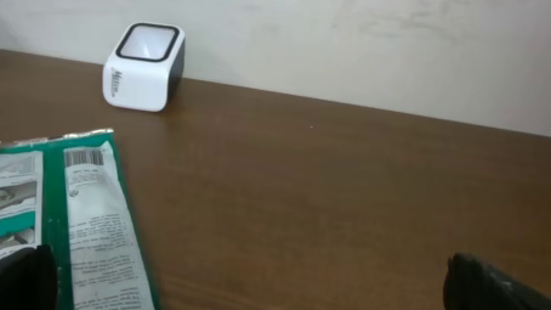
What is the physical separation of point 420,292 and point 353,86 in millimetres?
358

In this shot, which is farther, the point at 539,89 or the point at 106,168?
the point at 539,89

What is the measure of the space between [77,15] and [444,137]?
1.981ft

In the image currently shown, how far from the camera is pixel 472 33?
549mm

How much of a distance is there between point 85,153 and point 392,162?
35.7cm

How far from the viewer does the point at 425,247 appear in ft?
1.234

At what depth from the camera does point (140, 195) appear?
1.246 feet

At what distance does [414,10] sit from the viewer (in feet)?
1.781

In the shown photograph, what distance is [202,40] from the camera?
2.000ft

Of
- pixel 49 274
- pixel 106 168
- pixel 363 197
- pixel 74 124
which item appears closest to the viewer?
pixel 49 274

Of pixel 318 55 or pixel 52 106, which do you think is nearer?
pixel 52 106

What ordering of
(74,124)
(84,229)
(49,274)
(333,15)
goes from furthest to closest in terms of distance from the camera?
(333,15) > (74,124) > (84,229) > (49,274)

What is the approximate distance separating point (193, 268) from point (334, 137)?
0.282m

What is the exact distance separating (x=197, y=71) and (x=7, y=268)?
589mm

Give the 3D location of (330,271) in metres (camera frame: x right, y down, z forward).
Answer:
(0.044, 0.095, 0.334)

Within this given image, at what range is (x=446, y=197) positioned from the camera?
17.72 inches

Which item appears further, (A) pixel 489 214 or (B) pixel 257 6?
(B) pixel 257 6

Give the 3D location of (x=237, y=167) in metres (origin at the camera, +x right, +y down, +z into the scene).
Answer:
(-0.044, 0.013, 0.442)

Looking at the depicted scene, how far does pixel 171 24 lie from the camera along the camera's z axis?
1.977 feet

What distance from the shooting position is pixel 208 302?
0.953 ft

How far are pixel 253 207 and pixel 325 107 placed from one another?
27.4 cm

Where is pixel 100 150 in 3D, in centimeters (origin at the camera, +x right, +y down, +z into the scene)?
(-19.1, -0.5, 41.3)

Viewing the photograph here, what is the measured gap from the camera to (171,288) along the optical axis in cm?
29.5
